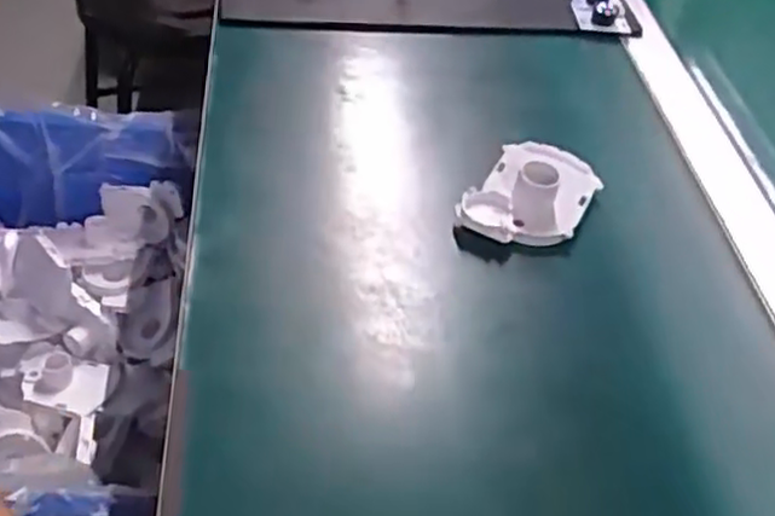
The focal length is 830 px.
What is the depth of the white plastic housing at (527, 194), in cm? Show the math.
Edge pixels: (463, 193), (596, 193)
Actual size ~ 8.7 cm
Apparent size = 596 - 463 = 133 px
Depth = focal length * actual size / apparent size = 830 * 8.7 / 133 = 54.3 cm
